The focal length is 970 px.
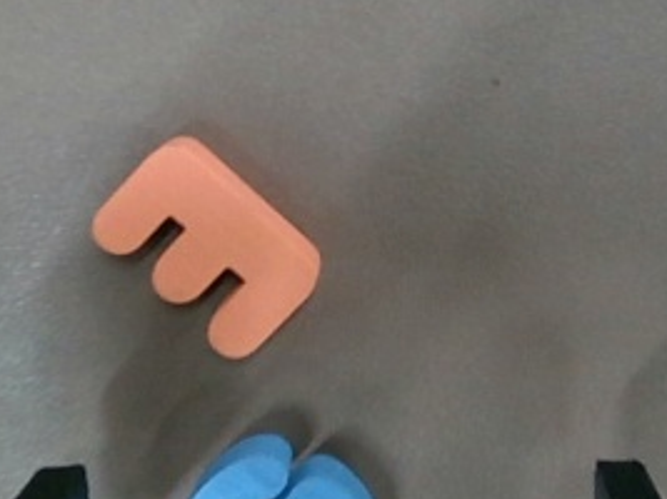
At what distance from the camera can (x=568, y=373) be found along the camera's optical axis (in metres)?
0.16

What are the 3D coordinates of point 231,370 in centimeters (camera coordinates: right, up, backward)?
(-1.6, -1.9, -16.0)

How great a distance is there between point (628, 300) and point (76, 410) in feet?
0.30

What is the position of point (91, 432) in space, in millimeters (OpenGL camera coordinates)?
(-39, -29, -165)

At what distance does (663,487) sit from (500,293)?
0.04 m

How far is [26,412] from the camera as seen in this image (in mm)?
165

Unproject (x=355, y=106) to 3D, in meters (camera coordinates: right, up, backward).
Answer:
(0.004, 0.022, -0.146)

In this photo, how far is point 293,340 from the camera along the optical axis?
0.16 meters

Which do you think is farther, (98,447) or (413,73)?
(98,447)

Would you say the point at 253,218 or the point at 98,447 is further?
the point at 98,447

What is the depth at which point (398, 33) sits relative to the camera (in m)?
0.14

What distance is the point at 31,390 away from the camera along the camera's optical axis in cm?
16.4

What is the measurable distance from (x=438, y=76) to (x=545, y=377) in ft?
0.17

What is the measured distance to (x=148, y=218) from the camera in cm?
14.5

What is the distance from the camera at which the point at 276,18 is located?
14.3cm

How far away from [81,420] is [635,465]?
0.09m

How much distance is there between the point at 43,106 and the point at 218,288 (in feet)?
0.13

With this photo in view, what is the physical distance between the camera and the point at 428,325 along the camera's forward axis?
15.5 centimetres

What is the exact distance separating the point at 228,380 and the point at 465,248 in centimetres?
4.4

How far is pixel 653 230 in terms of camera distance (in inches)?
5.83
